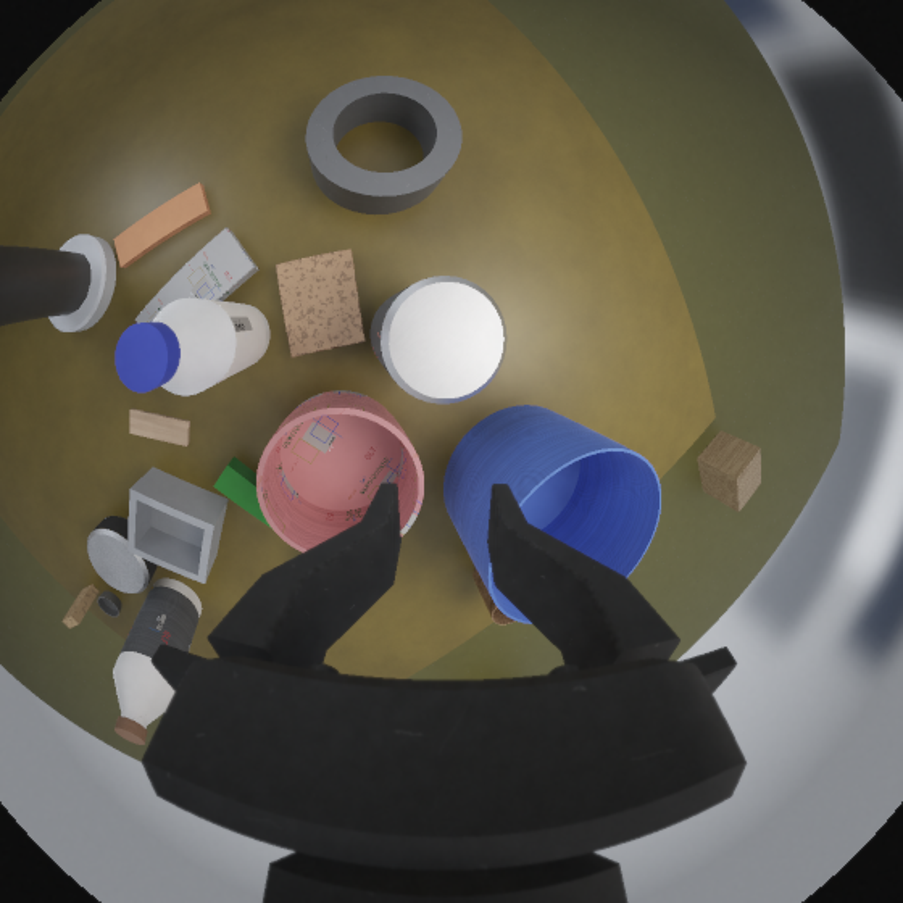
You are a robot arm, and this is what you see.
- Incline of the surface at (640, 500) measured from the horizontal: 90°
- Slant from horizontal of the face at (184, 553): 90°
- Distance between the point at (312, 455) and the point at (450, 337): 7 inches
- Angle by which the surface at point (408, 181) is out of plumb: 89°
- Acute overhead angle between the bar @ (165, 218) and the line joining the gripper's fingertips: 19°
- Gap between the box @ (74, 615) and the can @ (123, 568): 3 inches
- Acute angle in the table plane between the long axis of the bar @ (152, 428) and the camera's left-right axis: 18°
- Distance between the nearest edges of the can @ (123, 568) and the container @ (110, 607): 2 inches
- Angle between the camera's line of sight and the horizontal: 63°
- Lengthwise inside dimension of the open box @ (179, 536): 3 inches
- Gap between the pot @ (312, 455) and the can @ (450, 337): 1 inch
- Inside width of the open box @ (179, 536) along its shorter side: 2 inches
